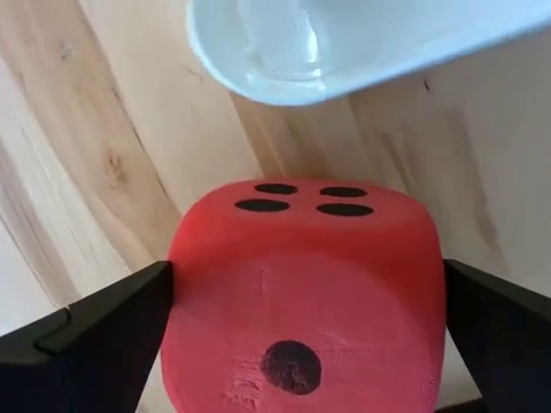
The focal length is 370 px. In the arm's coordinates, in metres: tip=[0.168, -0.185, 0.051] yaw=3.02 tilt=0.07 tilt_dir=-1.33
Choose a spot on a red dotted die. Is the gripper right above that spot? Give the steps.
Red dotted die: pixel (303, 299)
Going straight down, the gripper lands at: (307, 274)
Error right in the picture ≈ -0.002 m
Error up in the picture ≈ 0.001 m
Picture right, in the arm's axes = (cos(yaw), sin(yaw)) = (cos(3.02), sin(3.02)) = (-0.993, 0.121)
Picture up, in the arm's axes = (-sin(yaw), cos(yaw)) = (-0.121, -0.993)
Move = error right × picture right + error up × picture up = -0.002 × (-0.993, 0.121) + 0.001 × (-0.121, -0.993) = (0.002, -0.001) m
Goal = tip + move = (0.168, -0.185) + (0.002, -0.001) = (0.170, -0.186) m
Length of the move = √(0.002² + (-0.001)²) = 0.002 m
Lined up (within 0.02 m)? 0.002 < 0.02, so yes
